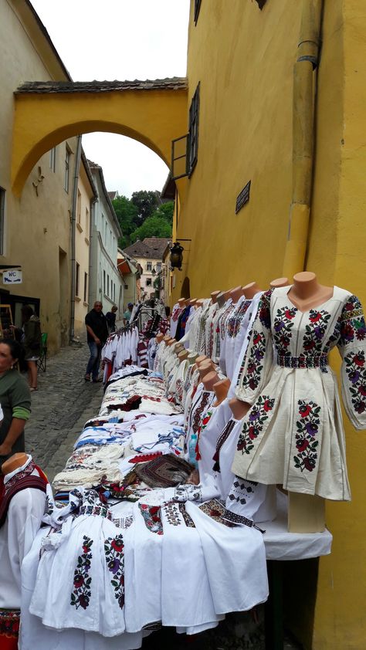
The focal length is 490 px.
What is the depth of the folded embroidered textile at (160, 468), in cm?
295.7
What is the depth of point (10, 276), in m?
9.102
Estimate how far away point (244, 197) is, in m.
4.504
